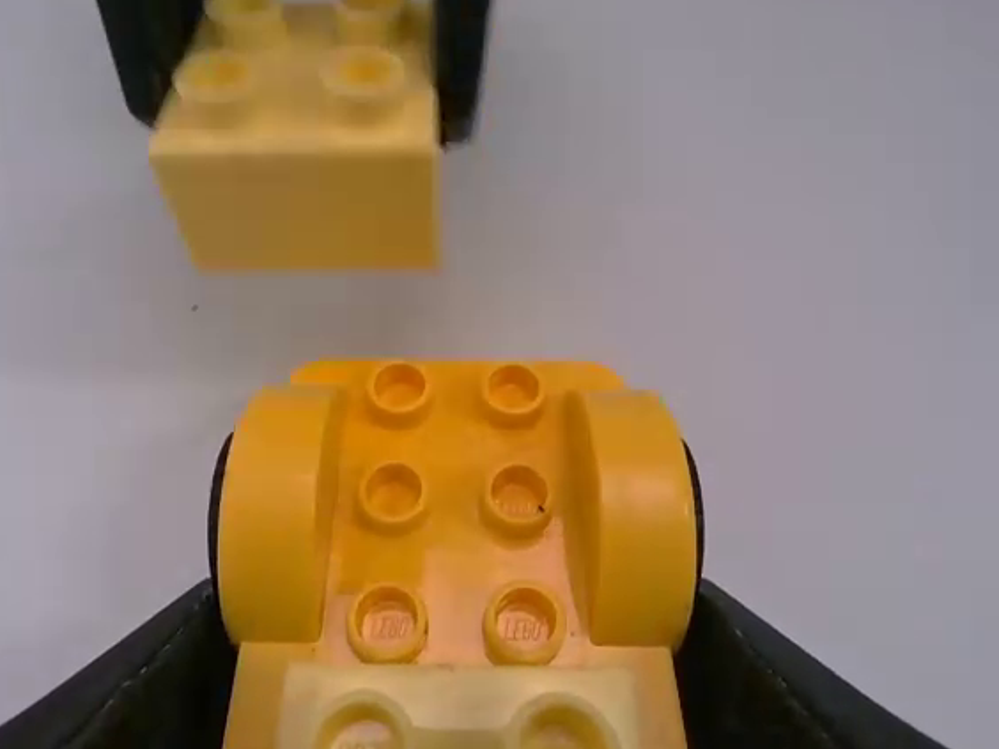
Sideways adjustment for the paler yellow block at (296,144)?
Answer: left 0.7 inches
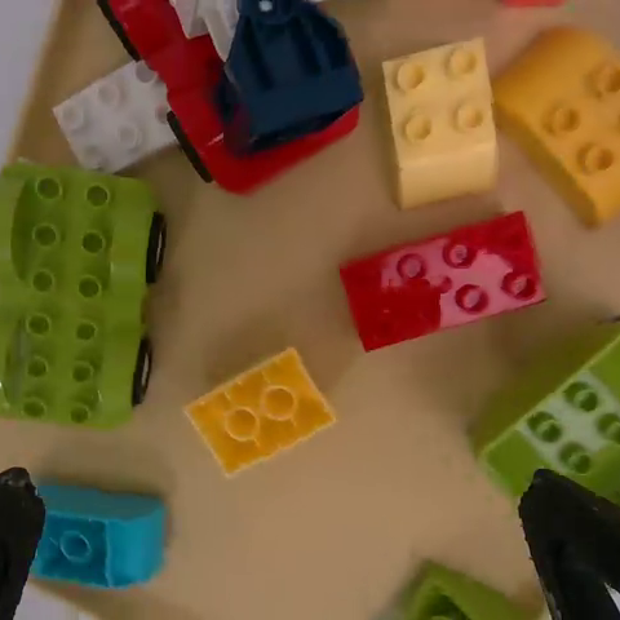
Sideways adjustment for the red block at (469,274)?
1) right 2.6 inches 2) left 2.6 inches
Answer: 1
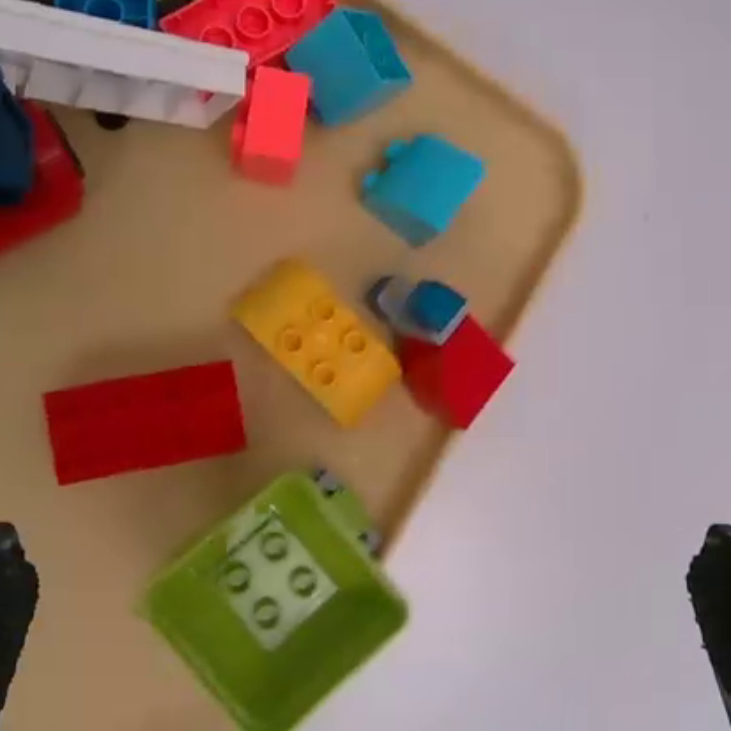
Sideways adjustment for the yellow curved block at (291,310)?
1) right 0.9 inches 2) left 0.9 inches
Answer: 2
